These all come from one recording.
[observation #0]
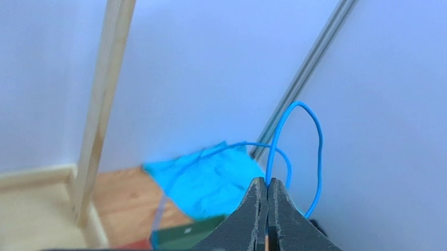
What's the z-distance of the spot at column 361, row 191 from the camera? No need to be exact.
873 mm

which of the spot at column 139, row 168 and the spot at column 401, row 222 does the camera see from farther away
the spot at column 139, row 168

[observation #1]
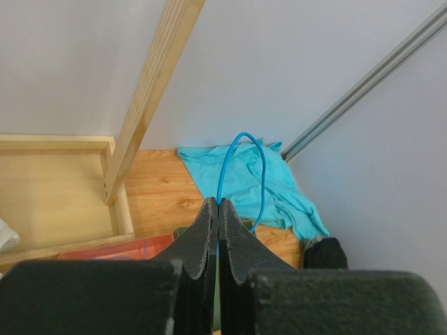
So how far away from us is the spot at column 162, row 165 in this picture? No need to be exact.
725 mm

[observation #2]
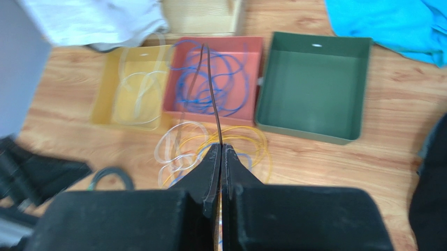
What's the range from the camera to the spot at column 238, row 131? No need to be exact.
487 mm

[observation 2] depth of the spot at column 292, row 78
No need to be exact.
488 mm

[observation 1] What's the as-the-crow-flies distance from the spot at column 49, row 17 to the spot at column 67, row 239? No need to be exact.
362 mm

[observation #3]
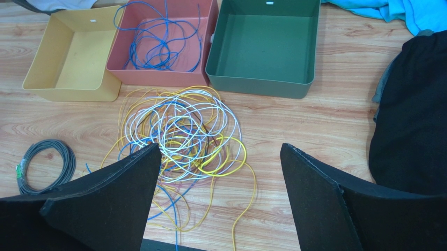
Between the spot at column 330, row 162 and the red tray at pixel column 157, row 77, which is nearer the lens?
the spot at column 330, row 162

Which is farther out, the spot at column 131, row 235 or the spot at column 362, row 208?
the spot at column 131, row 235

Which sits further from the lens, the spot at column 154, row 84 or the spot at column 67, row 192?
the spot at column 154, row 84

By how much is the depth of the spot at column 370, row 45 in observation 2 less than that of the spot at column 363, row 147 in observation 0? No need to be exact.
456 mm

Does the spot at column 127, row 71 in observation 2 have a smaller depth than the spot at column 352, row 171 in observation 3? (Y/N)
N

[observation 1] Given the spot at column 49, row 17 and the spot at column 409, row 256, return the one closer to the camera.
the spot at column 49, row 17

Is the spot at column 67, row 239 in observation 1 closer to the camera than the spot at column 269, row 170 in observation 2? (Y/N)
N

